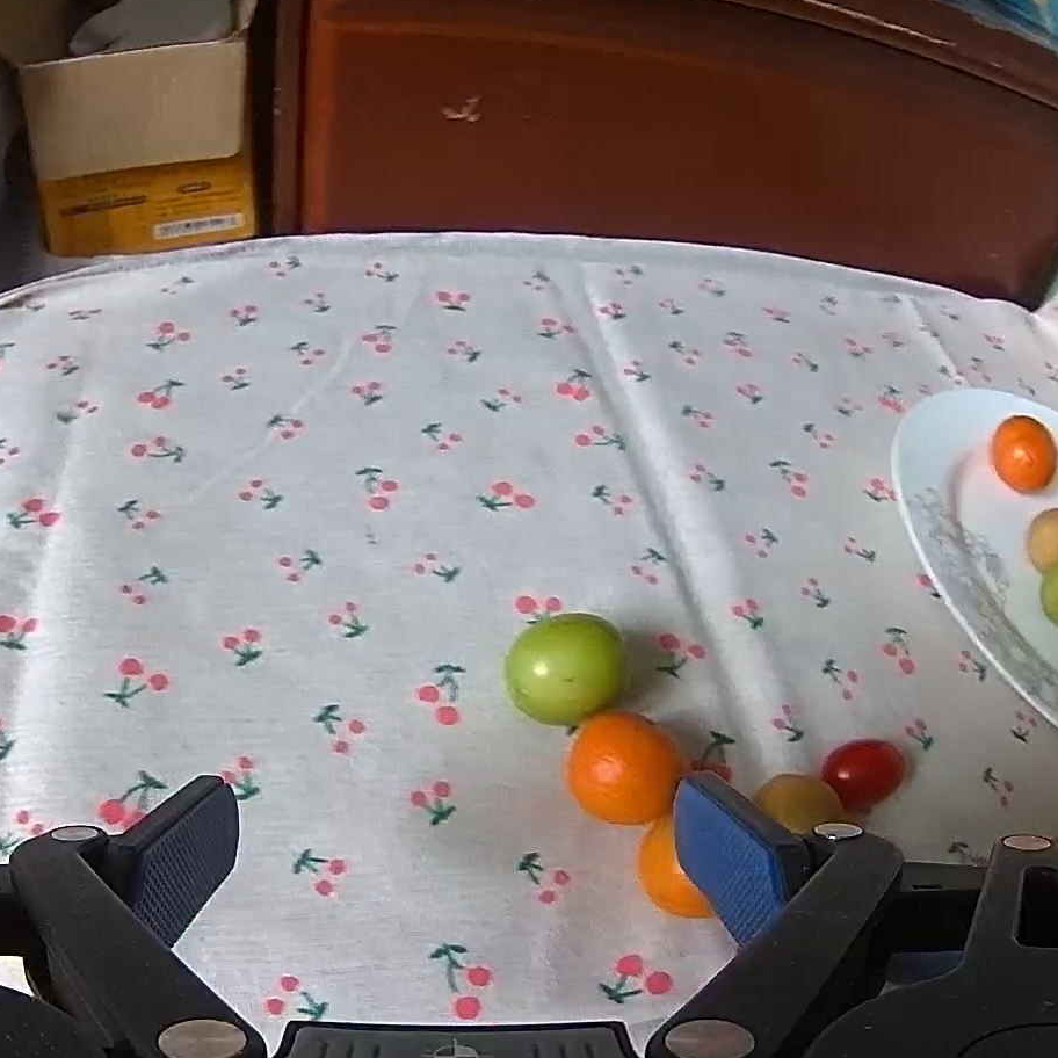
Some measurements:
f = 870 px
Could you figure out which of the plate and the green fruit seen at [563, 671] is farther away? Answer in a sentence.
The plate, it's more distant.
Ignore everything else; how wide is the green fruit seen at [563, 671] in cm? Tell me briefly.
Somewhere near 3.1 cm.
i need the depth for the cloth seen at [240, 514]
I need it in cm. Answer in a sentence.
It's 26.1 cm away.
